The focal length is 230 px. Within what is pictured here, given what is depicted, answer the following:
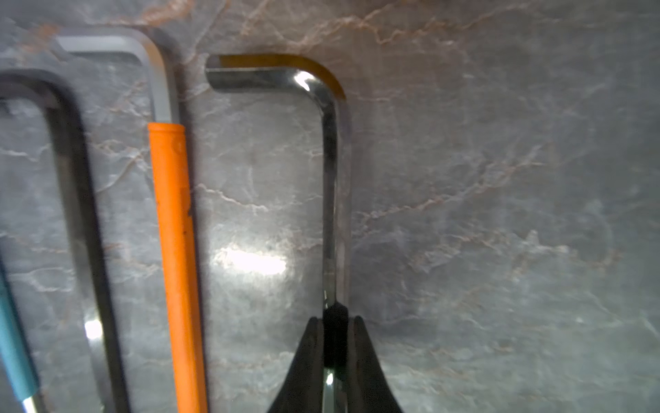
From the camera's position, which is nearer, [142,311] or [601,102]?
[601,102]

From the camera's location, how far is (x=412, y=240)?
97 millimetres

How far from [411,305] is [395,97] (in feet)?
0.266

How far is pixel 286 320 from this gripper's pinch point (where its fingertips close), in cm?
2.3

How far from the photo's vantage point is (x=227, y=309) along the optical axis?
0.106 m

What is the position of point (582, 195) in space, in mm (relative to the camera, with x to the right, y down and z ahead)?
(100, -3, 91)

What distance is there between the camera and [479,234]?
0.095 m

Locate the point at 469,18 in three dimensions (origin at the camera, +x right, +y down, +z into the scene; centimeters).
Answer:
(5.0, -6.1, 8.3)

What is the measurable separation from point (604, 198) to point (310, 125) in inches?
4.69

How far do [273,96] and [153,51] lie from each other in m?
0.047

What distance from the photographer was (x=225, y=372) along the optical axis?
0.111 m

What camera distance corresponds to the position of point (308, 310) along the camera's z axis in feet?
0.341

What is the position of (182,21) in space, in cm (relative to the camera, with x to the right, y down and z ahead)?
(-5.5, -6.3, 8.6)

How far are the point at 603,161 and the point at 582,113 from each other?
2.0 cm

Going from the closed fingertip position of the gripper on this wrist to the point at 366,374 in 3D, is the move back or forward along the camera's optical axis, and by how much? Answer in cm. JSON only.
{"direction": "back", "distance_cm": 3.0}

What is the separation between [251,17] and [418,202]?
9.1 cm

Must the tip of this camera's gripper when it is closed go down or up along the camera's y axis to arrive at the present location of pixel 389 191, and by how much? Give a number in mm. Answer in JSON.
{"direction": "up", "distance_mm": 55}

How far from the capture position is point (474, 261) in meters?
0.097

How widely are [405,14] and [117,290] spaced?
16.2cm

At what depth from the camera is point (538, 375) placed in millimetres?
105

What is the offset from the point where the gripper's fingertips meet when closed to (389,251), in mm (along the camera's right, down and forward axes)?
(25, -32, 3)

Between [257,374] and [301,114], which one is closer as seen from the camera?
[301,114]

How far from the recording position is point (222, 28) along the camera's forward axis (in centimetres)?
8.6

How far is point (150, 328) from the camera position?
0.109 m
